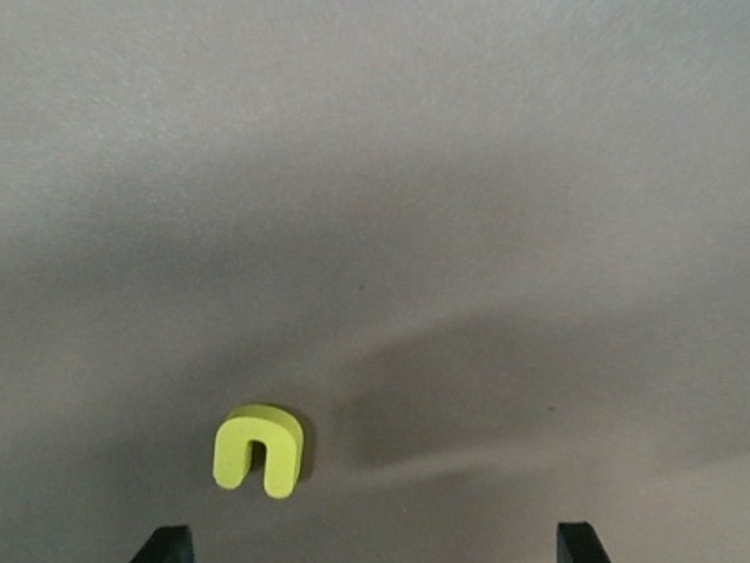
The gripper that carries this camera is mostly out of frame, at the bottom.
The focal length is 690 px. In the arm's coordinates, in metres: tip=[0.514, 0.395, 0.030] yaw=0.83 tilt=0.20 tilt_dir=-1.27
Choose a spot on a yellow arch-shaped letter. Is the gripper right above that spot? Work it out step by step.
Yellow arch-shaped letter: pixel (252, 424)
Where the gripper would land: (395, 459)
Gap right in the image: about -0.038 m
Gap up in the image: about 0.014 m
Image right, in the arm's axes = (cos(yaw), sin(yaw)) = (cos(0.83), sin(0.83)) = (0.675, 0.738)
Image up, in the arm's axes = (-sin(yaw), cos(yaw)) = (-0.738, 0.675)
Move = gap right * image right + gap up * image up = -0.038 * (0.675, 0.738) + 0.014 * (-0.738, 0.675) = (-0.036, -0.019) m
Target = tip + move = (0.514, 0.395) + (-0.036, -0.019) = (0.478, 0.376) m
Length of the move = sqrt((-0.036)^2 + (-0.019)^2) = 0.041 m
Lined up (within 0.02 m)? 0.041 >= 0.02, so no
